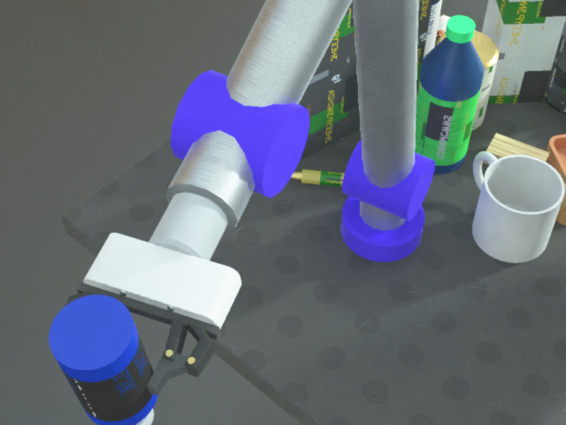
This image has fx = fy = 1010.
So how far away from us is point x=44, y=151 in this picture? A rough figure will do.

207 centimetres

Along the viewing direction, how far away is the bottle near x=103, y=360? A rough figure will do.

56 centimetres

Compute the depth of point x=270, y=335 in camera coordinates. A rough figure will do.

105 centimetres

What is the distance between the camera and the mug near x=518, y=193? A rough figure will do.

115 centimetres

